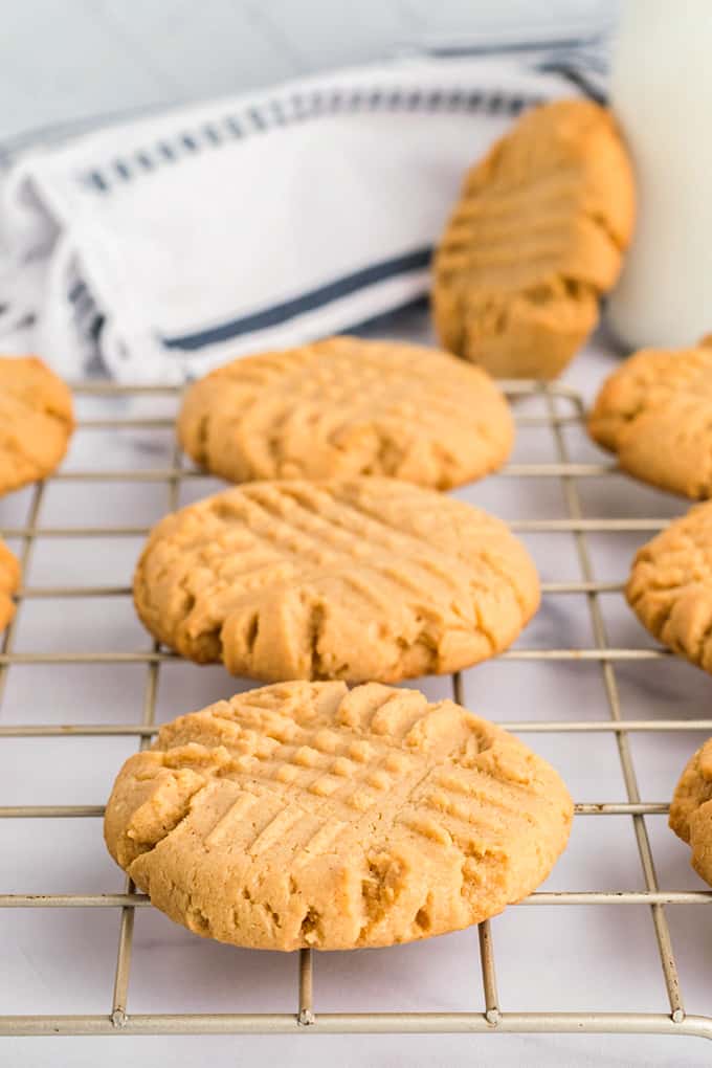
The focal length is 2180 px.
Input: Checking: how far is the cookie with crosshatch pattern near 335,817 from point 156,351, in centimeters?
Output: about 17.1cm
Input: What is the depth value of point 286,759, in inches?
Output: about 12.9in
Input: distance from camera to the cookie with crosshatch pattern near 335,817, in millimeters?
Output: about 317mm
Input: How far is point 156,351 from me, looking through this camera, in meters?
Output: about 0.463m
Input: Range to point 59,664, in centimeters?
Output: about 37.7cm
